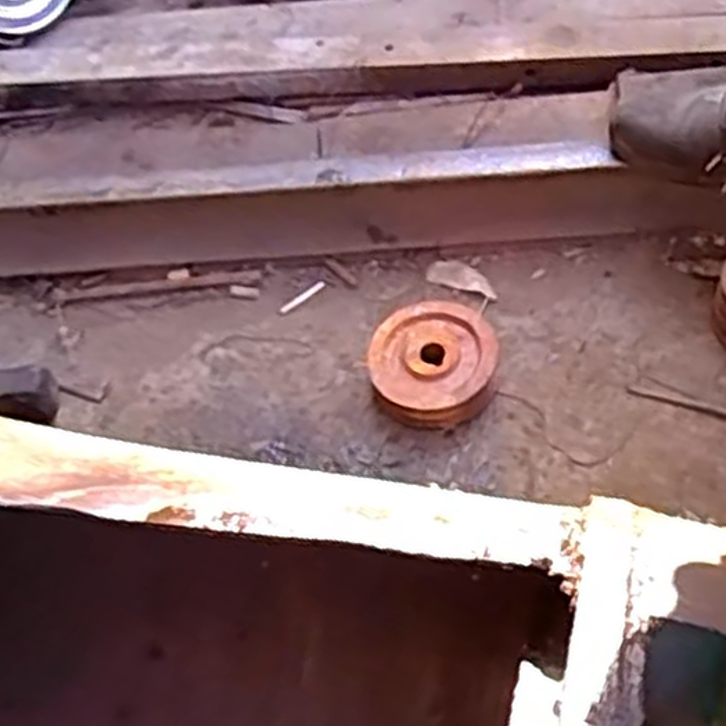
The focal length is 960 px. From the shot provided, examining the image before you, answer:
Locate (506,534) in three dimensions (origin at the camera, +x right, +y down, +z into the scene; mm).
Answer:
(66, 77, 435)

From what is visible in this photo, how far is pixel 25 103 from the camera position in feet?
3.703

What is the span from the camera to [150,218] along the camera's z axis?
3.232ft

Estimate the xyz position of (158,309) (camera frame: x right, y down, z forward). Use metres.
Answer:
(-0.196, -0.055, 0.981)

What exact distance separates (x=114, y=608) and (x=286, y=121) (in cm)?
56.2

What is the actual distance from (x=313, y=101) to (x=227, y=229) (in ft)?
0.666

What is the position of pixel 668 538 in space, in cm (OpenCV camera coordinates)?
(14.0, 8.0, 42.6)

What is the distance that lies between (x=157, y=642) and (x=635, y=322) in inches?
19.24

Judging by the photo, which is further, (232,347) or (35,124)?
(35,124)

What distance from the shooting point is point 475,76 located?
1.042m

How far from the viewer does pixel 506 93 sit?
1.035 m

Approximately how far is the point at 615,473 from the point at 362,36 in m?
0.580

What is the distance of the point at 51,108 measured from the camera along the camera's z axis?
1.143 meters

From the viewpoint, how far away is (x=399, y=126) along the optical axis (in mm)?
1014

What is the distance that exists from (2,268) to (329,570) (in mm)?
525

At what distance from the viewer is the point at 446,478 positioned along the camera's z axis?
82.5 centimetres

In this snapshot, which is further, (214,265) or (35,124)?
(35,124)

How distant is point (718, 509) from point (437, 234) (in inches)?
15.10

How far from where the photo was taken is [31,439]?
0.606 m

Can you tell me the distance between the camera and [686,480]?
2.573 ft
